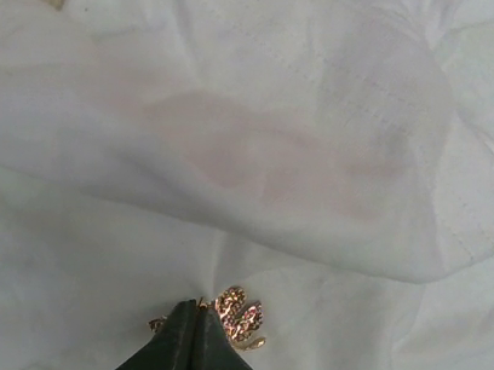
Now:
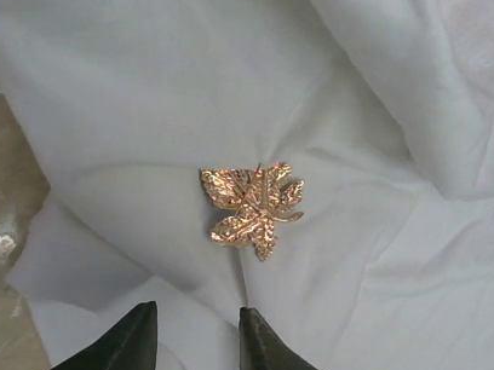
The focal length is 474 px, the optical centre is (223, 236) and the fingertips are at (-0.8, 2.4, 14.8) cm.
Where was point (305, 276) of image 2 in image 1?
out of view
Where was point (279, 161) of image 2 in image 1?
[226, 288]
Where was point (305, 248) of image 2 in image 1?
[305, 356]
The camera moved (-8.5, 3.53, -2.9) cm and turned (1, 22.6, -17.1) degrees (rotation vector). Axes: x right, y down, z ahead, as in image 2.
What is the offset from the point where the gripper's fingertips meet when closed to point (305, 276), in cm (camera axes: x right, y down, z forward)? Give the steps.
In image 1: out of view, so can't triangulate
Depth ≈ 19.0 cm
Right of the camera = (x - centre x) × depth / focal length = (305 - 223) × 19.0 / 474 = 3.3 cm
Down from the camera = (y - centre y) × depth / focal length = (276 - 236) × 19.0 / 474 = 1.6 cm
Offset = (right, down, depth) - fingertips = (3.3, 1.6, 19.0) - (-0.8, 2.4, 14.8) = (4.1, -0.8, 4.2) cm
Between the fingers? no
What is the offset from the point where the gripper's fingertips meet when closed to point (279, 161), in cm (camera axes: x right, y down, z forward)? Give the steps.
In image 1: (226, 288)
Lens distortion: small
With the camera's turn undone = (226, 288) rotated by (-1, -22.6, 17.1) degrees = (13, 270)
Disparity in x = 13 - 279 = -266 px
Pixels from centre = 13 - 223 = -210 px
Depth = (focal length × move right - pixels from centre × move ahead) / disparity = (474 × (-8.5) - (-210) × (-2.9)) / (-266) = (-4029 - 609) / (-266) = -4638 / (-266) = 17.4 cm
Right of the camera = (x - centre x) × depth / focal length = (279 - 223) × 17.4 / 474 = 2.1 cm
Down from the camera = (y - centre y) × depth / focal length = (161 - 236) × 17.4 / 474 = -2.8 cm
Offset = (right, down, depth) - fingertips = (2.1, -2.8, 17.4) - (-0.8, 2.4, 14.8) = (2.9, -5.2, 2.6) cm
Between the fingers? no
